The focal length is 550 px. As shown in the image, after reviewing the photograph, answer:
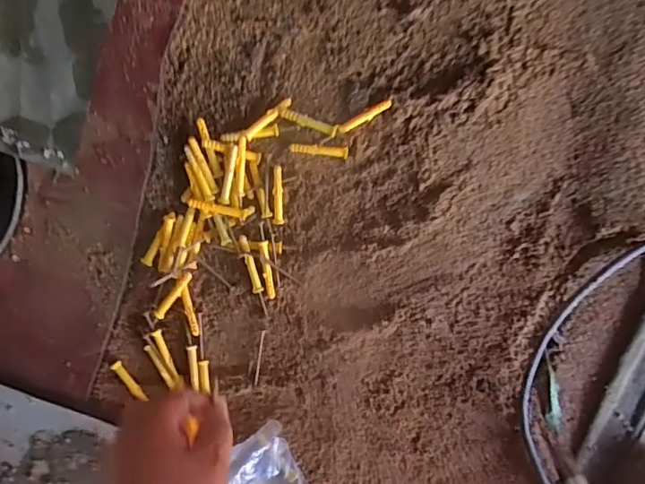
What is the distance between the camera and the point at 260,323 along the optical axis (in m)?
0.553

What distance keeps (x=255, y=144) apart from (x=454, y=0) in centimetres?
23.6

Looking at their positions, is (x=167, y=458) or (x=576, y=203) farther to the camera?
(x=576, y=203)

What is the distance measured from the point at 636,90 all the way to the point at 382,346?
346mm

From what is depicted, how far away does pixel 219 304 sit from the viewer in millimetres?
550

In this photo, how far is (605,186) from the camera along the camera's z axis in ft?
1.742

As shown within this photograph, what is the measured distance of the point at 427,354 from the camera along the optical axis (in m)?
0.555

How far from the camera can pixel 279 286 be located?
542mm

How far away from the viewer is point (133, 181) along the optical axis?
0.533m

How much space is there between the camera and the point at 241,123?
536 millimetres

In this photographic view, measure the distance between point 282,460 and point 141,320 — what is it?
7.65 inches

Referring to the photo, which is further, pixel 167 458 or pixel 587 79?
pixel 587 79

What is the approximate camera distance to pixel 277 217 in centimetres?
54.1

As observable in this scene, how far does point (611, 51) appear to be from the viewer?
1.739 ft

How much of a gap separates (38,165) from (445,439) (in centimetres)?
47.4

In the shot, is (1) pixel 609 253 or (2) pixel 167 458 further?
(1) pixel 609 253

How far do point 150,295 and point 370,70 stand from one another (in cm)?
30.8

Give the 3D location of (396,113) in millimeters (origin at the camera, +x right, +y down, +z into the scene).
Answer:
(71, -123, 530)

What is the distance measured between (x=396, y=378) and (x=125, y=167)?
334 millimetres

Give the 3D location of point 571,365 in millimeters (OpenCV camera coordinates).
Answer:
(243, 120, 539)

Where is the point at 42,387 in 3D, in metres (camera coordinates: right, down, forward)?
(-0.270, 0.140, 0.533)
